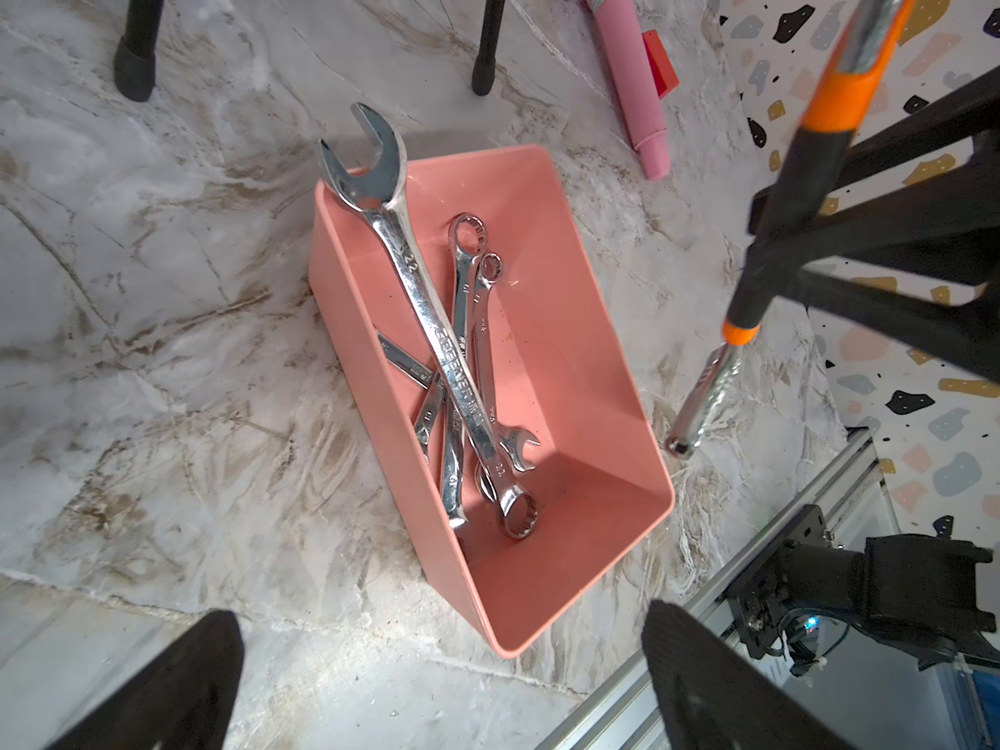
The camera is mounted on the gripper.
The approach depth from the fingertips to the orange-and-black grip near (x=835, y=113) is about 6.9 cm.
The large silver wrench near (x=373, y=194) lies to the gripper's left.
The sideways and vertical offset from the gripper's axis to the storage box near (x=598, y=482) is 11.1 cm to the right and 10.6 cm down.
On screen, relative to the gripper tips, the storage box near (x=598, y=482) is higher.
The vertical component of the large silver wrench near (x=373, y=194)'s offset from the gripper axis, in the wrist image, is 7.6 cm up.
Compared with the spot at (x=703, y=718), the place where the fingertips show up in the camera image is higher.
